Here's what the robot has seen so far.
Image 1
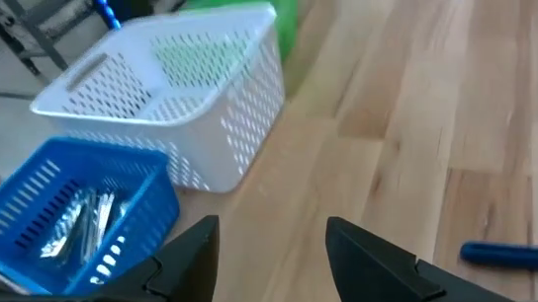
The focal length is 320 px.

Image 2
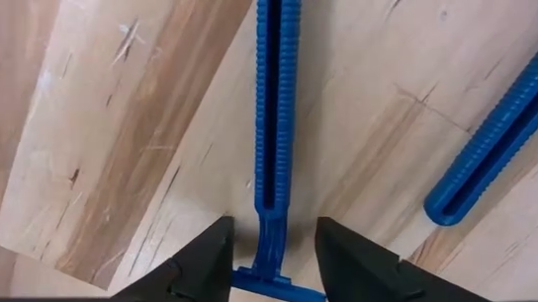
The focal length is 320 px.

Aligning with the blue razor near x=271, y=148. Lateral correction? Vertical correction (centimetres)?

0.3 cm to the left, then 3.4 cm up.

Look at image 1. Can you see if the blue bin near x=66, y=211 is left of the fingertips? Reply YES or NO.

YES.

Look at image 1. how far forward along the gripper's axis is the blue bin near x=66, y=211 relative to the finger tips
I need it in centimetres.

17.3 cm.

